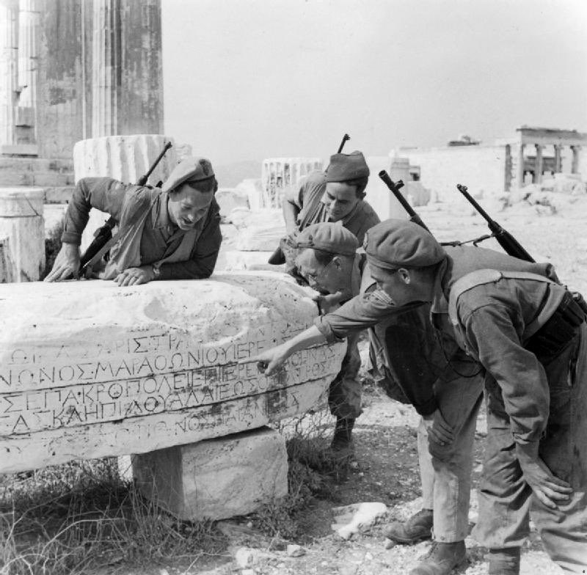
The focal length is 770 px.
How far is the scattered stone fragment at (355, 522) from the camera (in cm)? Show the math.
Edges: (334, 533), (384, 503)
True size ~ 28.7 cm
Size in pixels = sqrt((384 - 334)**2 + (533 - 503)**2) = 58 px
Distance = focal length * true size / size in pixels = 770 * 28.7 / 58 = 381.0 cm
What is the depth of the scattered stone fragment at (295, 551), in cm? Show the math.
Edges: (286, 551), (305, 551)
True size ~ 8.4 cm
Size in pixels = 305 - 286 = 19 px
Distance = focal length * true size / size in pixels = 770 * 8.4 / 19 = 340.4 cm
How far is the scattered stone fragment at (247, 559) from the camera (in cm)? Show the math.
Edges: (234, 558), (258, 558)
True size ~ 10.4 cm
Size in pixels = 258 - 234 = 24 px
Distance = focal length * true size / size in pixels = 770 * 10.4 / 24 = 333.7 cm
